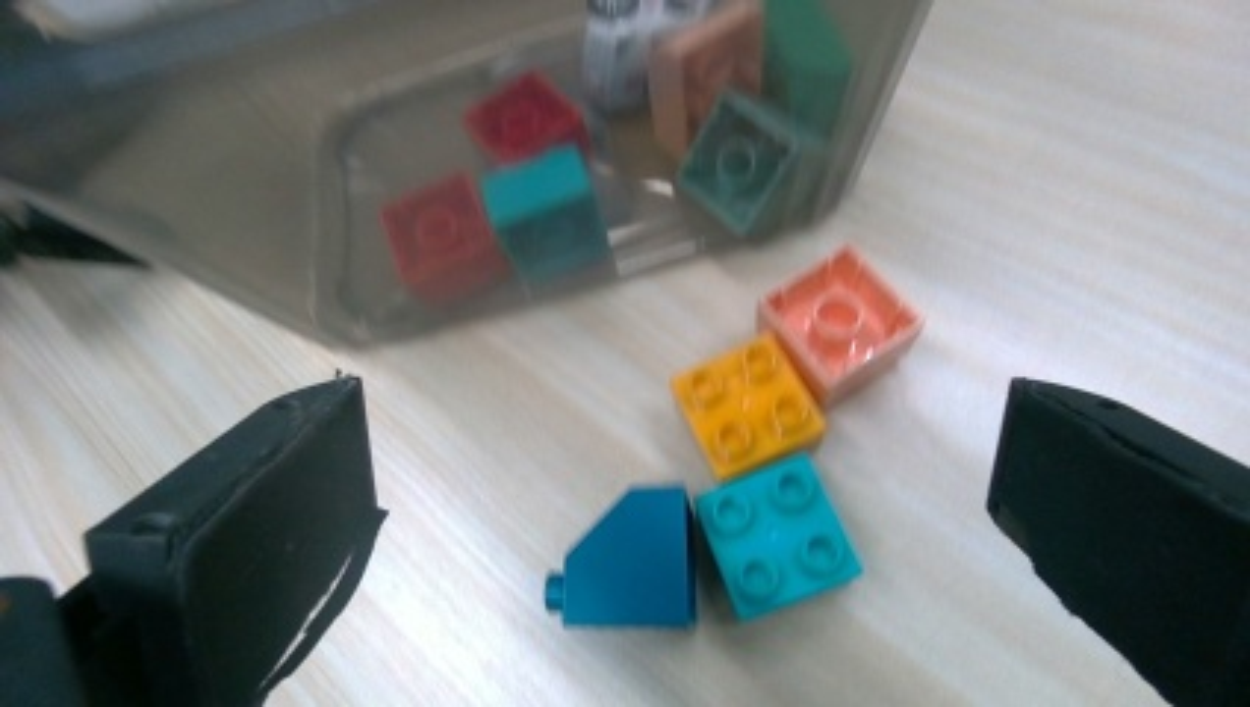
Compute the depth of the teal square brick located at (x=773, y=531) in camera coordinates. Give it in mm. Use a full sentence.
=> Looking through the camera, the teal square brick located at (x=773, y=531) is about 157 mm away.
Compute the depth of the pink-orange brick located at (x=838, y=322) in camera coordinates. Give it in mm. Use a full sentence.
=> Looking through the camera, the pink-orange brick located at (x=838, y=322) is about 177 mm away.
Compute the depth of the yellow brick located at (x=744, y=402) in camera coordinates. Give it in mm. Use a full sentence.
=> Looking through the camera, the yellow brick located at (x=744, y=402) is about 172 mm away.
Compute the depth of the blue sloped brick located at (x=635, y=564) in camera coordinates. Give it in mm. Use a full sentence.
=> Looking through the camera, the blue sloped brick located at (x=635, y=564) is about 148 mm away.
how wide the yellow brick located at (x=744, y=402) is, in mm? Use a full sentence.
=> Edge to edge, the yellow brick located at (x=744, y=402) spans 33 mm.
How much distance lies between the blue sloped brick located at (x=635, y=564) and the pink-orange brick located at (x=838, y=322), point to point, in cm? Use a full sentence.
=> distance from the blue sloped brick located at (x=635, y=564) to the pink-orange brick located at (x=838, y=322) is roughly 8.6 cm
